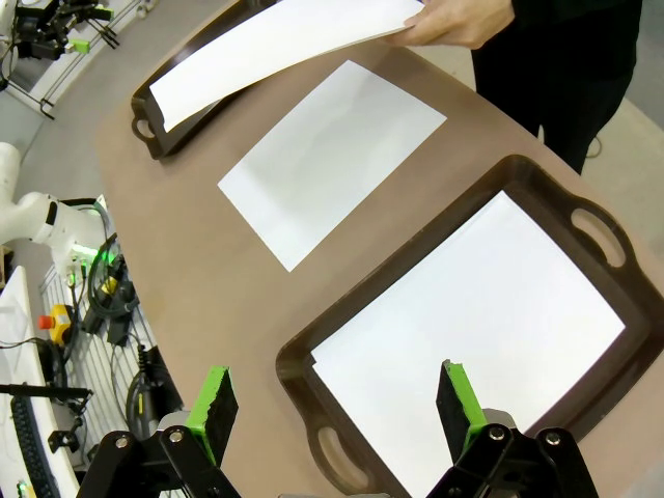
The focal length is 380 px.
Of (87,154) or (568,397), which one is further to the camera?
(87,154)

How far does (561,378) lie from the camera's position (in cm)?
33.4

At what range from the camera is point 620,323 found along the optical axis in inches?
12.77

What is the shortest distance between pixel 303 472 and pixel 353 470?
0.07 meters

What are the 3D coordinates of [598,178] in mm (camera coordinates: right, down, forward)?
(967, -300, 1134)

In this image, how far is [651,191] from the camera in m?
1.04

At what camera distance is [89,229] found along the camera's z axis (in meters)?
0.79

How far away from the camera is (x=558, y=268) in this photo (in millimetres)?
367

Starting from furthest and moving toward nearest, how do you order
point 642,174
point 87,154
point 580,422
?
point 87,154 → point 642,174 → point 580,422

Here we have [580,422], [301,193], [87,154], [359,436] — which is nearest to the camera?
[580,422]

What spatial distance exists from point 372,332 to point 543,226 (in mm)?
232

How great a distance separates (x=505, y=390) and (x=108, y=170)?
33.15 inches

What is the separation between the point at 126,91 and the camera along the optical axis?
7.790 feet

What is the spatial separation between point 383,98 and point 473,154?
162 millimetres

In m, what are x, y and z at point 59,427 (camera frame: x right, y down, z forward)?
(-0.704, 0.427, 0.698)

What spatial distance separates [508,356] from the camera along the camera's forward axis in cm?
36.1

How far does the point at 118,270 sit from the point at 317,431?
643 mm

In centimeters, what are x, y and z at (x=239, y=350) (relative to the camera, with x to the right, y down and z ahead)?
(-12.9, 11.9, 47.5)

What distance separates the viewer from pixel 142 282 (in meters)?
0.57

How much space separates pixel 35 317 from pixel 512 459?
48.74 inches

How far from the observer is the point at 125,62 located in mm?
2579

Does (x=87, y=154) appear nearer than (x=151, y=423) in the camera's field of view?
No

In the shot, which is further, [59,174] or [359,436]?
[59,174]
